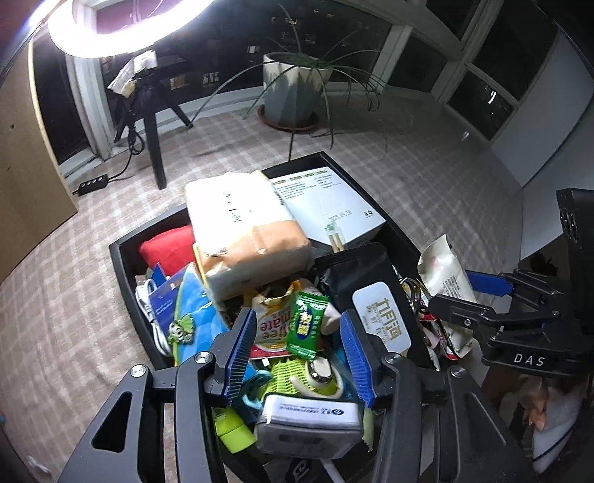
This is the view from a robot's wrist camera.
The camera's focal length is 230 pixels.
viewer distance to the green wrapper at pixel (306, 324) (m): 0.161
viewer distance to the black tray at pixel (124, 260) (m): 0.198
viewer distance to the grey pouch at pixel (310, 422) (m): 0.112
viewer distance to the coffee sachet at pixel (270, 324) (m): 0.166
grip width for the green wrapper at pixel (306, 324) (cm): 2.3
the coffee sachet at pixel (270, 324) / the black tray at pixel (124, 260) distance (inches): 7.0
